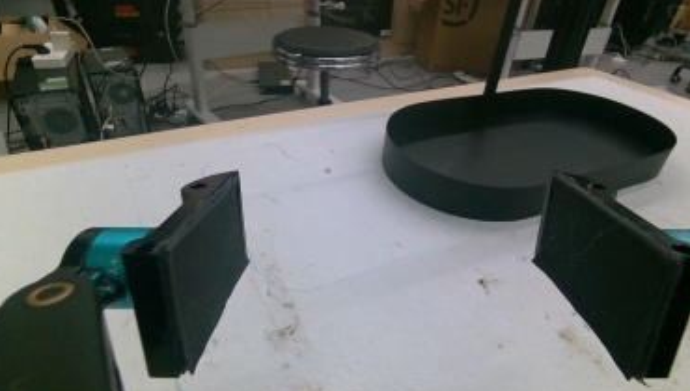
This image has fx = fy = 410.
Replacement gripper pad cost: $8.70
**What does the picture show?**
Two black gripper jaws are held over a white tabletop with a black oval tray on it, in a cluttered room with a stool and computers behind.

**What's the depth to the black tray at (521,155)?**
37.8cm, roughly.

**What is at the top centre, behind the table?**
A round black stool

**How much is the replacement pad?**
The replacement gripper pad costs $8.70.

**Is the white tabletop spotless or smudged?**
Smudged

